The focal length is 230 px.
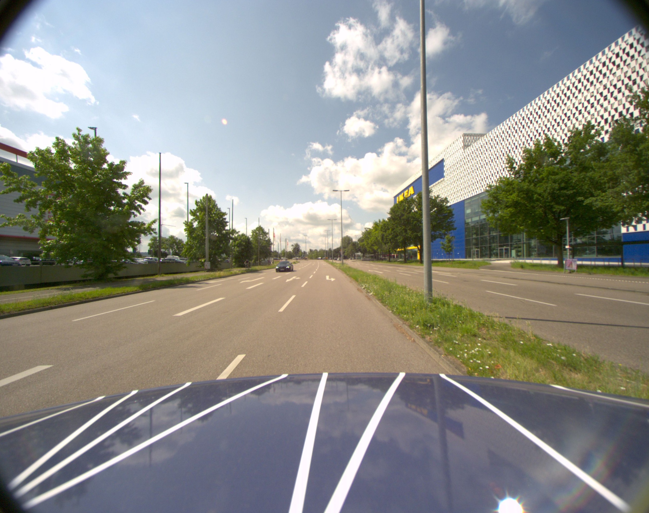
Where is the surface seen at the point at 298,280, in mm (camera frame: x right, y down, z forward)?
(-2140, 1657, 17833)

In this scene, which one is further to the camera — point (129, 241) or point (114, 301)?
point (129, 241)

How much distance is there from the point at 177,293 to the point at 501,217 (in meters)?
33.0

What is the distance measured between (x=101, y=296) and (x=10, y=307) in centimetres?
250

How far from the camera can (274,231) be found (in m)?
70.4

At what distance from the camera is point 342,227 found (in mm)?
35733

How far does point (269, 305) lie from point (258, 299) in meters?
1.49

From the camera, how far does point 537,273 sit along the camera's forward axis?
20271mm

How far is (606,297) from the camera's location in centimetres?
953

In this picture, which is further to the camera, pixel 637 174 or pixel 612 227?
pixel 612 227

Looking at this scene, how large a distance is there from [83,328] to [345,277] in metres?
15.5

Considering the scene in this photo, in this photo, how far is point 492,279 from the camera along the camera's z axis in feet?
57.1

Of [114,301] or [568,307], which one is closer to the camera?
[568,307]

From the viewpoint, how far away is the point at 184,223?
93.4 feet

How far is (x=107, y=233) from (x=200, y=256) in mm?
13755

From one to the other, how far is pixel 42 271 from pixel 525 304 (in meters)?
29.0

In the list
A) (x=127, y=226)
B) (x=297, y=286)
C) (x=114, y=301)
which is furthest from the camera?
(x=127, y=226)

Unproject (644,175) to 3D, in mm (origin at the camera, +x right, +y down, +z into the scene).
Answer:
(20965, -5488, 14995)

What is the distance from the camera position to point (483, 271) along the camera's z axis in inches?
955

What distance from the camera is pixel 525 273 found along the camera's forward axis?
2095cm

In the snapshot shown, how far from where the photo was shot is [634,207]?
1730 cm

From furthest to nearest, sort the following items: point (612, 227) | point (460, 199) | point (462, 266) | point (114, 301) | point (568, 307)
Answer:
point (460, 199) → point (462, 266) → point (612, 227) → point (114, 301) → point (568, 307)

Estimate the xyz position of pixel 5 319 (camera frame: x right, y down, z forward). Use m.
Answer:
(-9.79, 1.84, 6.96)
